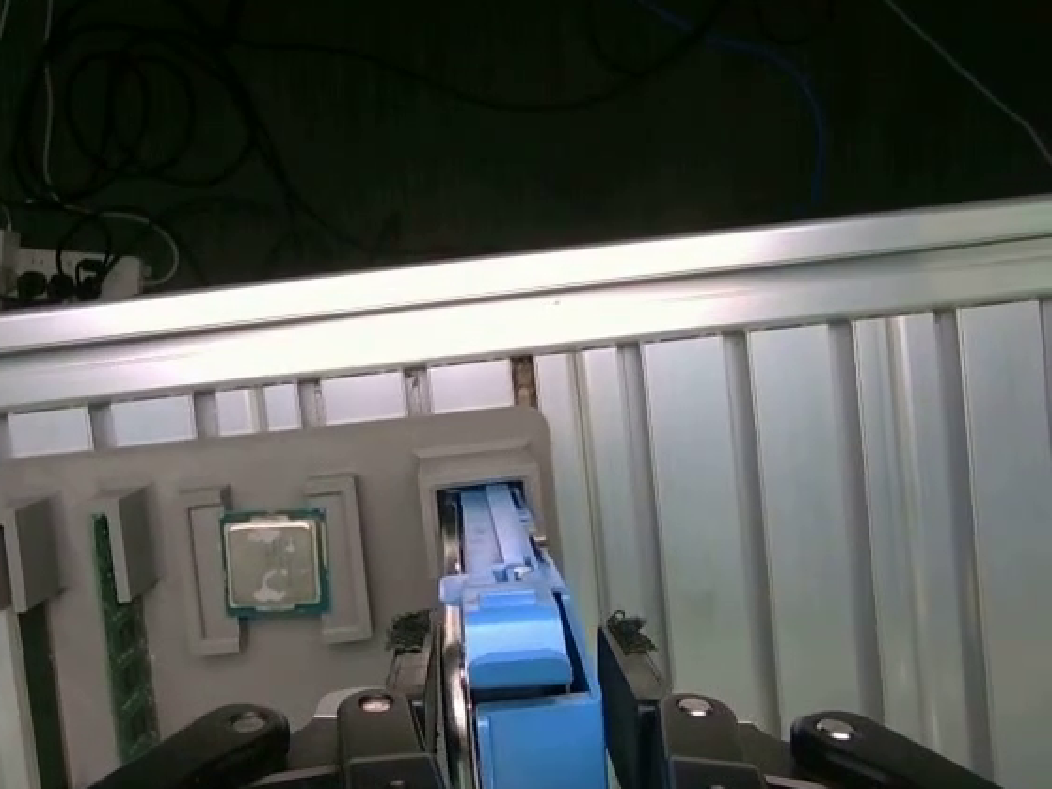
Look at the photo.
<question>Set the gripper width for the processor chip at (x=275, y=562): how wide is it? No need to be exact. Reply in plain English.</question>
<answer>Maybe 4 centimeters.</answer>
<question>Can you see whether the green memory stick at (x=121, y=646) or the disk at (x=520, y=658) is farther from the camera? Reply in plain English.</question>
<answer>The green memory stick.</answer>
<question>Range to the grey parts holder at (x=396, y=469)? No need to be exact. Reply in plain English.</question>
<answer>That's 27 centimeters.</answer>
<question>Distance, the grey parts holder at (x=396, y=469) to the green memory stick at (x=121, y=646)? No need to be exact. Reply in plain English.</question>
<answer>Approximately 11 centimeters.</answer>
